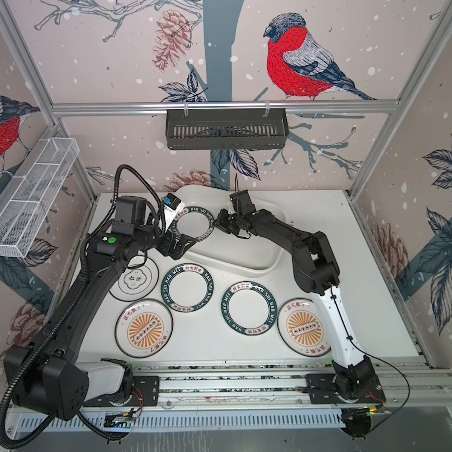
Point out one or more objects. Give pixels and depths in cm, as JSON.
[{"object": "black hanging wire basket", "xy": [216, 128], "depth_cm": 108.2}]
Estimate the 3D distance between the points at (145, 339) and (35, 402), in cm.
43.8
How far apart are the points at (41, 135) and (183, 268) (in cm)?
66.2
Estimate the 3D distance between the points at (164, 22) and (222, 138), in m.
0.414
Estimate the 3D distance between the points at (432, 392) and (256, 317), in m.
0.502
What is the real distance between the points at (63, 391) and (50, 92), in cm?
90.7
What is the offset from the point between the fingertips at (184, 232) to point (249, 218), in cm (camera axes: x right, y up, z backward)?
19.6, 3.9, -6.4
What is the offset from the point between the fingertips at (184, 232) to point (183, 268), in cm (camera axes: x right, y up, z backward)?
-2.0, -14.1, -21.0
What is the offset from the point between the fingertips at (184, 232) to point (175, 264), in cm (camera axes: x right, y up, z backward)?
-5.1, -13.0, -23.0
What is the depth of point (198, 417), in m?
0.717
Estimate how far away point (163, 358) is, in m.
0.808
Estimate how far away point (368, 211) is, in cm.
115.6
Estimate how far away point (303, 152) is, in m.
1.124
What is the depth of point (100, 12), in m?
0.760
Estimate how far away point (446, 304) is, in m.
0.774
